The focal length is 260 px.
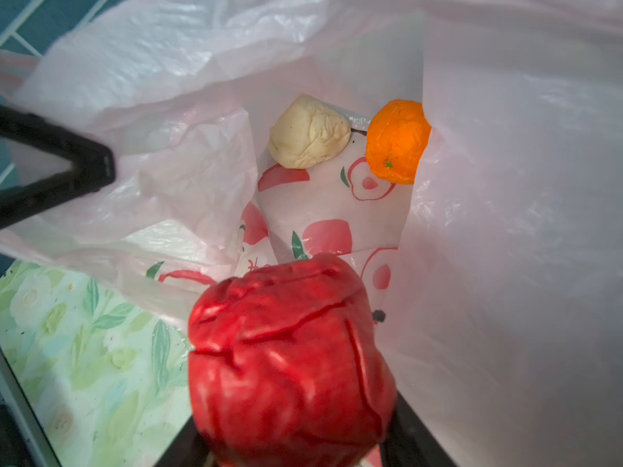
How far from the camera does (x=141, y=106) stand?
9.3cm

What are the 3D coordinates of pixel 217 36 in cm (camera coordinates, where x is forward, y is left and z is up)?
(8.1, 2.9, 5.6)

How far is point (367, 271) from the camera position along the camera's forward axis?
248 millimetres

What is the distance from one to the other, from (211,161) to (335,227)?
0.161 m

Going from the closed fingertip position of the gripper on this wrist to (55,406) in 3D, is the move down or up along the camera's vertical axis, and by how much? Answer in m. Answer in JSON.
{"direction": "down", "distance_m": 0.126}

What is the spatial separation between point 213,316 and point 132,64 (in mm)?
80

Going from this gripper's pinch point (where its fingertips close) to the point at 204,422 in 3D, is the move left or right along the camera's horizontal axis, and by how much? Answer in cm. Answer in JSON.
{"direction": "left", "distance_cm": 1.9}

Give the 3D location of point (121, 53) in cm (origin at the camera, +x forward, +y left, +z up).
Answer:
(8.2, 6.1, 5.4)

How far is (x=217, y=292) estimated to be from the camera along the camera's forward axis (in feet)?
0.233

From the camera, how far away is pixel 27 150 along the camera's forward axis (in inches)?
3.59

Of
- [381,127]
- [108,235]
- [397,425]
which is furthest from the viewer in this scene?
[381,127]

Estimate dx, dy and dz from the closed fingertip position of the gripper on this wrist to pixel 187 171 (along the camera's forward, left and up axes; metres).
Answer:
(0.033, 0.054, 0.082)

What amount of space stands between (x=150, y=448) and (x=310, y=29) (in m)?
0.329

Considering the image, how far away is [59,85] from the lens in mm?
85

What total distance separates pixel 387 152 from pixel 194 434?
22.9cm

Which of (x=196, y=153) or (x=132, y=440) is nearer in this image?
(x=196, y=153)

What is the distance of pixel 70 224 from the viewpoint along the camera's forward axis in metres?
0.113

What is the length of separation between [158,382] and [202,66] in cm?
28.4

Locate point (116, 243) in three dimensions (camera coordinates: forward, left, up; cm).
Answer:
(13.6, 10.5, -0.5)

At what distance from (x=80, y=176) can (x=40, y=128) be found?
1.8 cm

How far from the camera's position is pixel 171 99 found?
0.098m

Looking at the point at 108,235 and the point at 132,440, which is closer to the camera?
the point at 108,235

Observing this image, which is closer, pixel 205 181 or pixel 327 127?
pixel 205 181

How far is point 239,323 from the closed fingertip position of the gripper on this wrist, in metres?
0.044

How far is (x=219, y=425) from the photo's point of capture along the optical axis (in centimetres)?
5.8

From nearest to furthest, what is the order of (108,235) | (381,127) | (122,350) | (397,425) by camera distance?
(397,425)
(108,235)
(381,127)
(122,350)

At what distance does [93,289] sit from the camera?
31.2 cm
